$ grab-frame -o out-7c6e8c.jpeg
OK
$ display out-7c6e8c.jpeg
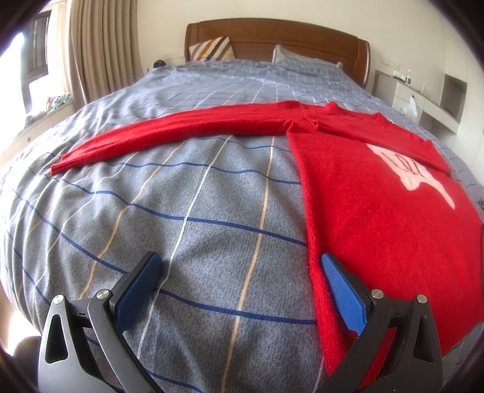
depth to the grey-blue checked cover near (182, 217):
5 inches
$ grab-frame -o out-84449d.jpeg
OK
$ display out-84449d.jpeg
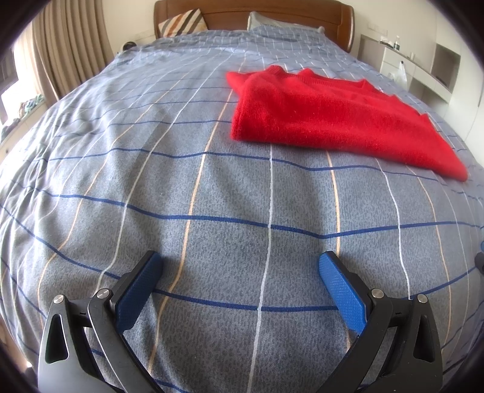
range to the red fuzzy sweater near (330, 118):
6 inches
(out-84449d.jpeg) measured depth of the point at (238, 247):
4 inches
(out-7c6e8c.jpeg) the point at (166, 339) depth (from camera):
3 inches
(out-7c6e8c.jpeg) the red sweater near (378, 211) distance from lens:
4 inches
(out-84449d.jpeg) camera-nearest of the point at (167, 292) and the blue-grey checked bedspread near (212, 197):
the point at (167, 292)
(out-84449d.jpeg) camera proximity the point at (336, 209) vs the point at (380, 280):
the point at (380, 280)
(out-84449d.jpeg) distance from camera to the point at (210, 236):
4 inches
